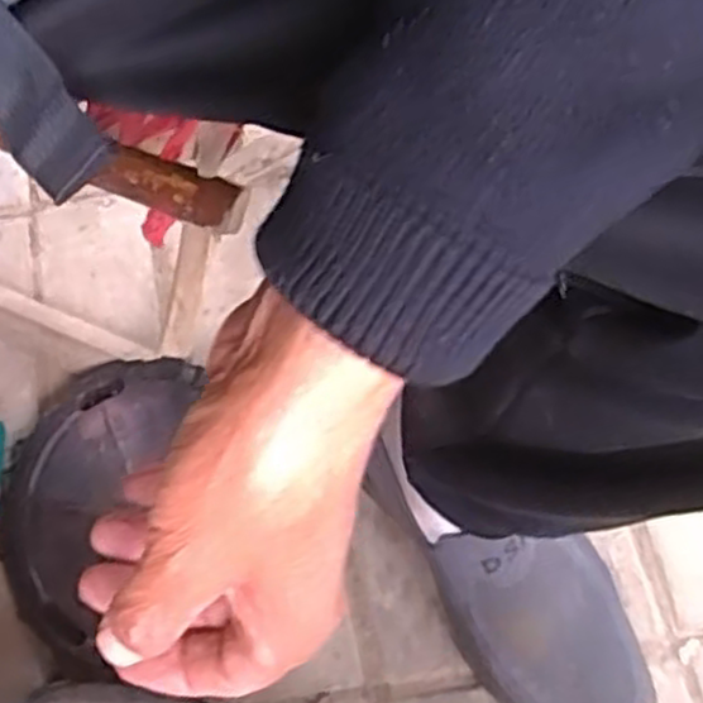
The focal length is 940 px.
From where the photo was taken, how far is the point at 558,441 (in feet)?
1.346

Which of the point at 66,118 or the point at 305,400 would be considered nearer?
the point at 305,400

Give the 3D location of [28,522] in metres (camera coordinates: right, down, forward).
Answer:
(-0.223, 0.118, 0.642)

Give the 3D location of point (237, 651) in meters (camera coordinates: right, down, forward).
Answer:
(-0.036, 0.092, 0.300)

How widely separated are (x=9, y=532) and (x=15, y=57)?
0.437 m

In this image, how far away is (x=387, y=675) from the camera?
2.117 feet

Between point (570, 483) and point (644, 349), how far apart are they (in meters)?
0.124

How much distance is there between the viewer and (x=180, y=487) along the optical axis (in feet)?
0.827

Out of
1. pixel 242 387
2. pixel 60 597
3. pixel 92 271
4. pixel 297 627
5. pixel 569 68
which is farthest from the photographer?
pixel 92 271

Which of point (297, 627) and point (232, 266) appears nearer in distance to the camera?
point (297, 627)

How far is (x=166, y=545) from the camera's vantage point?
0.258m

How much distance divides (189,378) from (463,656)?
0.256 metres

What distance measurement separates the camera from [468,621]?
2.009 feet

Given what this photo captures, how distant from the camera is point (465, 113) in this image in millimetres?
224

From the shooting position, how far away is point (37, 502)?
25.32 inches

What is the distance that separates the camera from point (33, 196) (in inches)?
29.73

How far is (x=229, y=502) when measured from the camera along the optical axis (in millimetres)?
246

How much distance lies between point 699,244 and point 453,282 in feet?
0.262

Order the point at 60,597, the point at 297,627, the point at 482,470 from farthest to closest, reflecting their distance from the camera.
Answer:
the point at 60,597 → the point at 482,470 → the point at 297,627

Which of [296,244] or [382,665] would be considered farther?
[382,665]

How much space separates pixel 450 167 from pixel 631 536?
0.524 meters

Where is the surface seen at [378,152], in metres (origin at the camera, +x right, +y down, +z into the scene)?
(0.007, -0.050, 0.232)

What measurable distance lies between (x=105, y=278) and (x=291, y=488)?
522 mm
